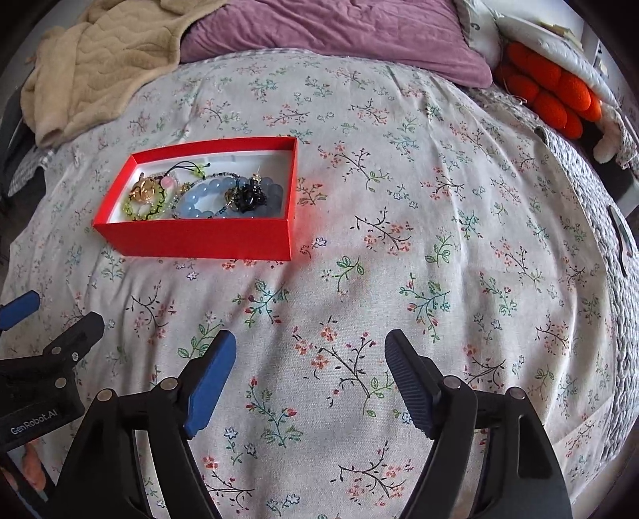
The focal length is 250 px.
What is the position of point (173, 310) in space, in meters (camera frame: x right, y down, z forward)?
(-0.113, 0.033, 0.175)

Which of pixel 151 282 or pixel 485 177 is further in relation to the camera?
pixel 485 177

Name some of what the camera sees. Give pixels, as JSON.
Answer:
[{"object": "purple pillow", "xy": [340, 36]}]

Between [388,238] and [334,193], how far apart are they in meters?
0.07

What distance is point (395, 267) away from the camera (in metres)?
0.19

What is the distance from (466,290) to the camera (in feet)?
0.60

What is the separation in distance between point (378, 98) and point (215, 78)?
0.27 m

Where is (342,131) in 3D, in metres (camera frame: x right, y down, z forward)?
(0.036, -0.170, 0.268)

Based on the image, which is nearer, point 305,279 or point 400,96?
point 305,279

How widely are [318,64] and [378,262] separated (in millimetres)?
373

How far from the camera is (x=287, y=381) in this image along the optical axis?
0.15 metres

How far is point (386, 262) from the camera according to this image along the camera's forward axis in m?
0.19

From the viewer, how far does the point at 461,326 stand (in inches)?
6.73

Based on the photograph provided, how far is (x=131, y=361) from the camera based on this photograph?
6.05 inches

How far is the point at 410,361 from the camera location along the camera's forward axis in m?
0.08

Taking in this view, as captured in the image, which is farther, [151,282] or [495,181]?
[495,181]

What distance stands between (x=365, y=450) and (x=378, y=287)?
122 millimetres

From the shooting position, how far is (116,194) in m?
0.17
